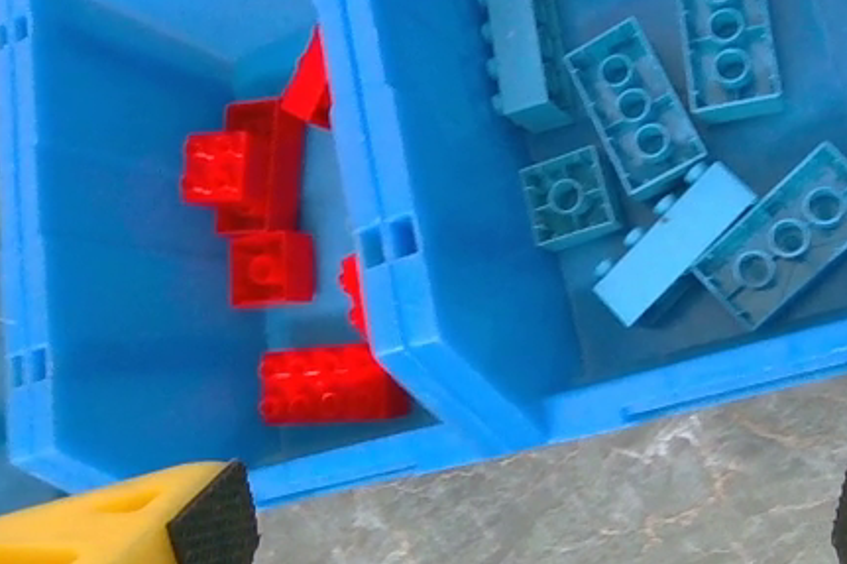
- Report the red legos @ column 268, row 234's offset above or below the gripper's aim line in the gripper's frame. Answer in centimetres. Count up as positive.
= -8.8
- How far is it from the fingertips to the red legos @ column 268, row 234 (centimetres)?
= 27.8
